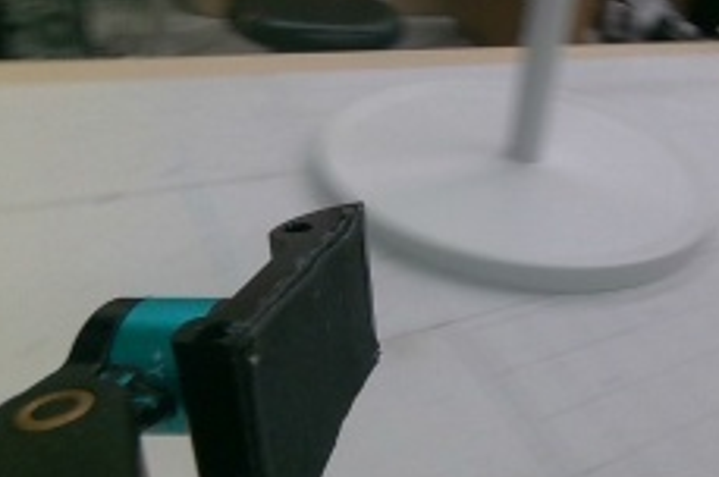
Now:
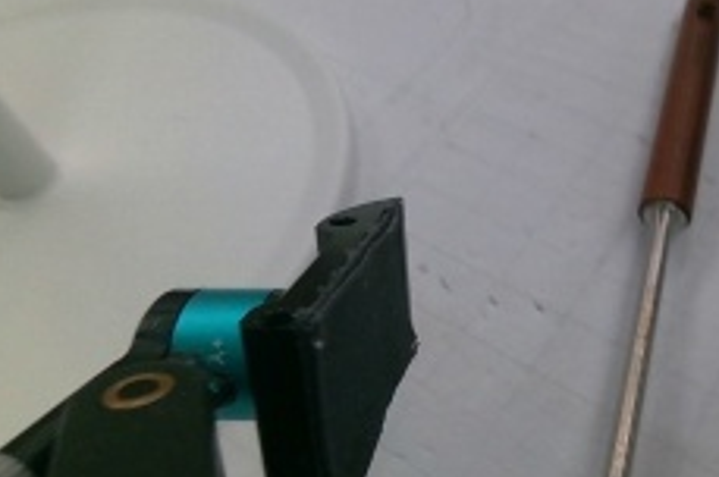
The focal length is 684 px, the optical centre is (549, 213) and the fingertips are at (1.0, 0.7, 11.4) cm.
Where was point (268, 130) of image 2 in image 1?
[665, 189]
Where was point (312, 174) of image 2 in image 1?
[688, 218]
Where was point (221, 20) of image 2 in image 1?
[644, 133]
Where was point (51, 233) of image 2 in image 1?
[530, 183]
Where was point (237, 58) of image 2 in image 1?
[651, 152]
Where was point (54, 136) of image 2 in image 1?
[542, 144]
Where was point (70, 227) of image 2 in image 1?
[542, 184]
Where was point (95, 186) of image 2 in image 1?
[563, 173]
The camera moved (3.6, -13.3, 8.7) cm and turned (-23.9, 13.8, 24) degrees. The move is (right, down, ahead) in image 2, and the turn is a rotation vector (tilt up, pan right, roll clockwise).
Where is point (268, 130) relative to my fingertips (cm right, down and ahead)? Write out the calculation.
Match in image 1: (665, 189)
Lens distortion: small
Without the rotation = (665, 189) rotated by (23.9, -13.8, -24) degrees = (419, -126)
Shift in y = -126 − 130 = -256 px
Pixels from centre = -126 − 213 = -339 px
Depth = (focal length × move down − pixels from centre × move ahead) ÷ shift = (684 × (-13.3) − (-339) × 8.7) ÷ (-256) = (-9097.2 − (-2949.3)) ÷ (-256) = -6147.9 ÷ (-256) = 24.0 cm
Right of the camera = (x − centre x) × depth ÷ focal length = (268 − 549) × 24.0 ÷ 684 = -9.9 cm
Down from the camera = (y − centre y) × depth ÷ focal length = (130 − 213) × 24.0 ÷ 684 = -2.9 cm
From the fingertips = (right, down, depth) − fingertips = (-9.9, -2.9, 24.0) − (1.0, 0.7, 11.4) = (-10.9, -3.6, 12.6) cm
Between the fingers? no
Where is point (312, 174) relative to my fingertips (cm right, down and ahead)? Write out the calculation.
Match in image 1: (688, 218)
Lens distortion: small
Without the rotation = (688, 218) rotated by (23.9, -13.8, -24) degrees = (455, -102)
Shift in y = -102 − 174 = -276 px
Pixels from centre = -102 − 213 = -315 px
Depth = (focal length × move down − pixels from centre × move ahead) ÷ shift = (684 × (-13.3) − (-315) × 8.7) ÷ (-276) = (-9097.2 − (-2740.5)) ÷ (-276) = -6356.7 ÷ (-276) = 23.0 cm
Right of the camera = (x − centre x) × depth ÷ focal length = (312 − 549) × 23.0 ÷ 684 = -8.0 cm
Down from the camera = (y − centre y) × depth ÷ focal length = (174 − 213) × 23.0 ÷ 684 = -1.3 cm
From the fingertips = (right, down, depth) − fingertips = (-8.0, -1.3, 23.0) − (1.0, 0.7, 11.4) = (-9.0, -2.0, 11.6) cm
Between the fingers? no
